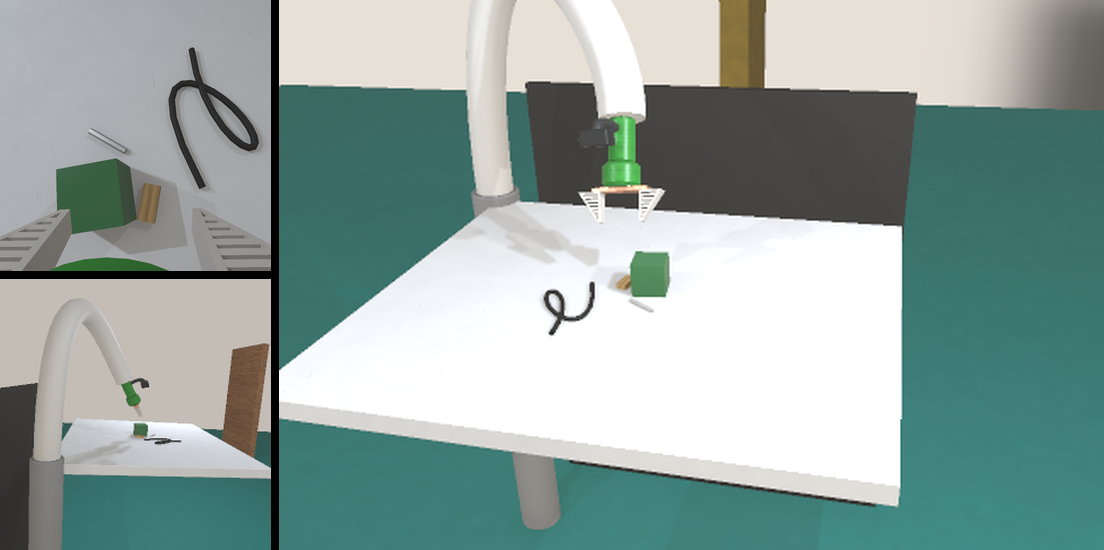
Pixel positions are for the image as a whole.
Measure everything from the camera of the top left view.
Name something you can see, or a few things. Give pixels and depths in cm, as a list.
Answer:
- block (96, 195): 16.4 cm

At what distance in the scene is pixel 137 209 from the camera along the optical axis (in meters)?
0.20

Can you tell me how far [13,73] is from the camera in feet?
0.91

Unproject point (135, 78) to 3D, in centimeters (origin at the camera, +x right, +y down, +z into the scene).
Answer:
(0.0, -6.5, 24.4)

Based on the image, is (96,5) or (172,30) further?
(96,5)

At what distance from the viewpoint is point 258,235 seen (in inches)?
6.97

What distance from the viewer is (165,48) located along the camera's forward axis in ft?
0.81

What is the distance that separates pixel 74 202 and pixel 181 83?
0.15m

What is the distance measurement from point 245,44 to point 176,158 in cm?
15.1

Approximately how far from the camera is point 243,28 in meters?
0.24

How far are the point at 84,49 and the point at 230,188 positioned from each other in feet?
0.75

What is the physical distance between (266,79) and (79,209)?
0.22 metres

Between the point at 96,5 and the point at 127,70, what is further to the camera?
the point at 96,5

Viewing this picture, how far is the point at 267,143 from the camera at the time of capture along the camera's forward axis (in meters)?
0.20

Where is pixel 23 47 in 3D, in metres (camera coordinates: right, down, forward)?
(-0.143, -0.114, 0.288)

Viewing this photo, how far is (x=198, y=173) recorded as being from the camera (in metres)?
0.20

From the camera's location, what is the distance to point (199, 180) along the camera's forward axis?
19.3 cm

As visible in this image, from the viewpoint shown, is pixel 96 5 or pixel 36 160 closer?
pixel 36 160
